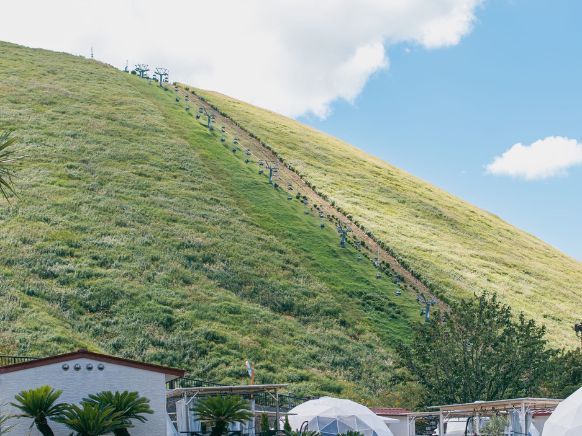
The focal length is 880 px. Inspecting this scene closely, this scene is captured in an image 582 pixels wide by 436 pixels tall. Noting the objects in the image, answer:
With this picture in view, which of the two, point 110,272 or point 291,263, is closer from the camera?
point 110,272

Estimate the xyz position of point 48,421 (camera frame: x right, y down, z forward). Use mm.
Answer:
(-7904, 6686, 29078)

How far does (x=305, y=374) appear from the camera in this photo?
174 ft

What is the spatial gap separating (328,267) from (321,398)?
35116mm

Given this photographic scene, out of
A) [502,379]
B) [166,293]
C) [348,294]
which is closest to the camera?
[502,379]

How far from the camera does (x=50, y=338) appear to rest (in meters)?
49.1

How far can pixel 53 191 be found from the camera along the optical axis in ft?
236

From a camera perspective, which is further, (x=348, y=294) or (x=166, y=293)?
(x=348, y=294)

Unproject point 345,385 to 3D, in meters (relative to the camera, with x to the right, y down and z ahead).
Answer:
(3.32, 10.18, 52.72)

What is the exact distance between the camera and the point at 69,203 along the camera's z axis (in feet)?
231

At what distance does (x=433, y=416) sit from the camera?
134 feet

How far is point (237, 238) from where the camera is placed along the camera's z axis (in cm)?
7256

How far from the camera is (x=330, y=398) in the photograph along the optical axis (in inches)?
1523

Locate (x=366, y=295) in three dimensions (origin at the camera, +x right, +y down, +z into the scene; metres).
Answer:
(6.13, 6.28, 70.35)

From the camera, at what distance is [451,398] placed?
44309 millimetres

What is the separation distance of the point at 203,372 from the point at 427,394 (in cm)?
1269

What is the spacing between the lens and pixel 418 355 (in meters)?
47.3

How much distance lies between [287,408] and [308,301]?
92.3 ft

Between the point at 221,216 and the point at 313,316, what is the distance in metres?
16.4

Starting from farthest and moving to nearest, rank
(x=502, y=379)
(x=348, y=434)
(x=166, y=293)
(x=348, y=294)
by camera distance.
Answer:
(x=348, y=294) → (x=166, y=293) → (x=502, y=379) → (x=348, y=434)

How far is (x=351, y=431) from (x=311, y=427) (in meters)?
2.54

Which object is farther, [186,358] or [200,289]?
[200,289]

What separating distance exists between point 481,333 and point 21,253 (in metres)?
32.4
